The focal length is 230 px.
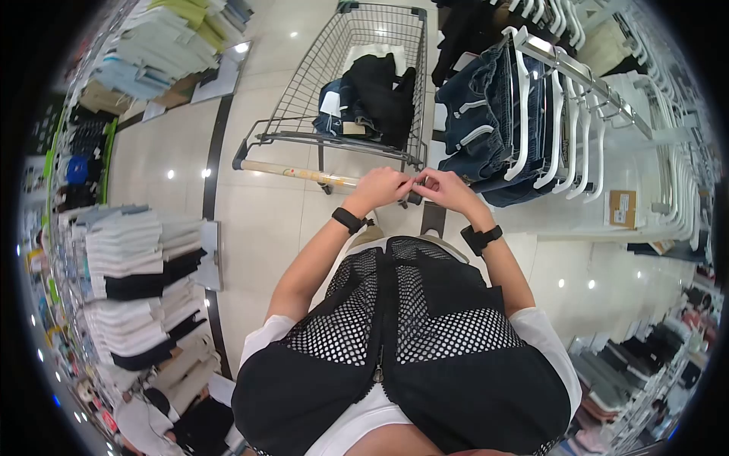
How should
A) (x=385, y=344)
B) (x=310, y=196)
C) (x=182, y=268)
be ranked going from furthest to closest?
(x=310, y=196), (x=182, y=268), (x=385, y=344)

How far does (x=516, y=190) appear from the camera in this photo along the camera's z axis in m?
0.502

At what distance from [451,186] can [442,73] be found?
1.891 feet

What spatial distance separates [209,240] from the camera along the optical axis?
54.47 inches

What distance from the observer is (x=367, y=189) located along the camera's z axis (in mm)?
484

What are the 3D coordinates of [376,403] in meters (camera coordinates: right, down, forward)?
(0.003, 0.148, 0.168)

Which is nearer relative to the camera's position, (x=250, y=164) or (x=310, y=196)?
(x=250, y=164)

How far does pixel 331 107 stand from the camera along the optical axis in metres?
0.782

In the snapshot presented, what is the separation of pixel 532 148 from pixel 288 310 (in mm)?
567

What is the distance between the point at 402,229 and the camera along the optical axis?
1.420 m

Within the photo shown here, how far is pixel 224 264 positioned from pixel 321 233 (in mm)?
1507

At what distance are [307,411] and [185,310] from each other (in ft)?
4.302

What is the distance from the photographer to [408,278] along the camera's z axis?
338 mm

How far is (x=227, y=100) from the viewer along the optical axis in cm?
137.5

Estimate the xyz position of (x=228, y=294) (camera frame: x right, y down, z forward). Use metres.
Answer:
(-1.164, 0.476, 1.572)

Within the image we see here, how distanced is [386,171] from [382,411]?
17.17 inches

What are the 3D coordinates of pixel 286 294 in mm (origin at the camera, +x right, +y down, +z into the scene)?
(-161, 109, 401)

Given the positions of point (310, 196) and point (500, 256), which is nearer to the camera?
point (500, 256)

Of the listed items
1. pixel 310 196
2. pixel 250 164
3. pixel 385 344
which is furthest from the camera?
pixel 310 196

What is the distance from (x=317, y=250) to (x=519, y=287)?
1.319 ft

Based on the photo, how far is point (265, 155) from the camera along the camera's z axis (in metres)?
1.244

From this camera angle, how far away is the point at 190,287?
3.407ft
